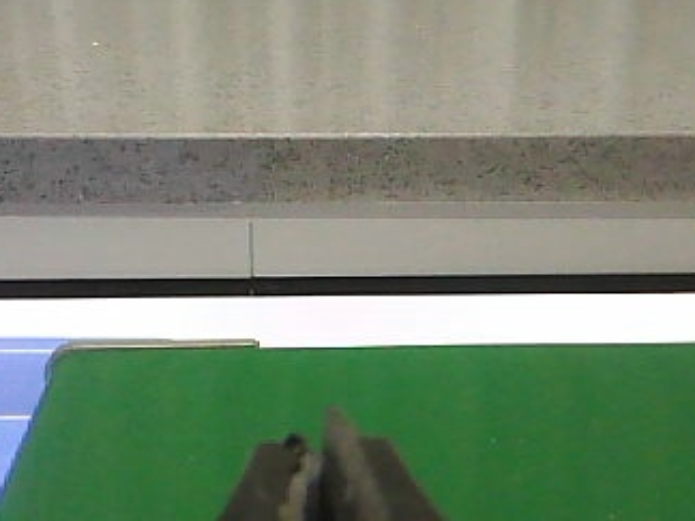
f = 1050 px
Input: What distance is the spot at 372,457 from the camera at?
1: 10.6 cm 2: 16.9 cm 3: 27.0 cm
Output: 1
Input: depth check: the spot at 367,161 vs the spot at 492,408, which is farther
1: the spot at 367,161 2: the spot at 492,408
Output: 1
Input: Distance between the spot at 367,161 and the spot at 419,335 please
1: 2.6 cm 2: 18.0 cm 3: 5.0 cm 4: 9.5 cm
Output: 4
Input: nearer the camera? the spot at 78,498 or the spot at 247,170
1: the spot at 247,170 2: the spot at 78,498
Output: 2
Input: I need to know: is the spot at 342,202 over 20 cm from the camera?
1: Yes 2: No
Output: 1
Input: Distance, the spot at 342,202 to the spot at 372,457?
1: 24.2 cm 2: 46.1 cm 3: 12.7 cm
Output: 2
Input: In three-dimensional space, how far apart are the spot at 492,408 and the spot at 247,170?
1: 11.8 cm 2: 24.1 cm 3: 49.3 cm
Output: 2
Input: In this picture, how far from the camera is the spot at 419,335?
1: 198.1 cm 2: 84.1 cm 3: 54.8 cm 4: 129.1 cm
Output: 3
